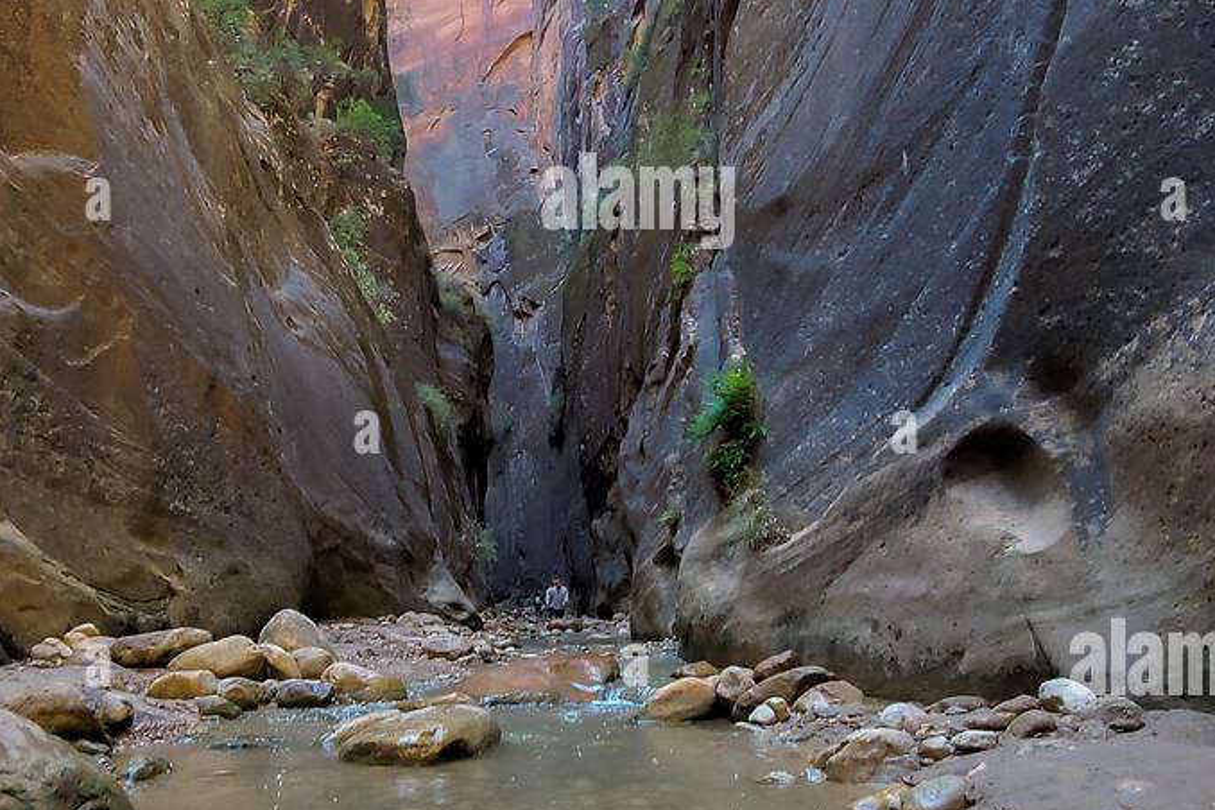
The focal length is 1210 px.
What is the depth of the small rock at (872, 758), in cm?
505.1
